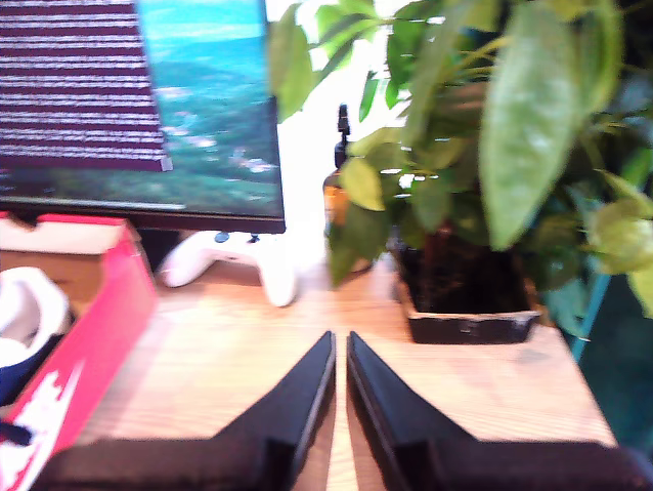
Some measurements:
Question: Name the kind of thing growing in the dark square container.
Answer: A leafy green plant

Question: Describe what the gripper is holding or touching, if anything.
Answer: The gripper isn't holding anything.

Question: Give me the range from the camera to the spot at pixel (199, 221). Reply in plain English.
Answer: The camera depth at the spot at pixel (199, 221) is 436 mm.

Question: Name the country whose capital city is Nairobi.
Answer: Kenya

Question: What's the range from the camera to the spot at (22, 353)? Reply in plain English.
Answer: The camera's distance to the spot at (22, 353) comes out to 354 mm.

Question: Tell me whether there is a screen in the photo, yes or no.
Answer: Yes, there is.

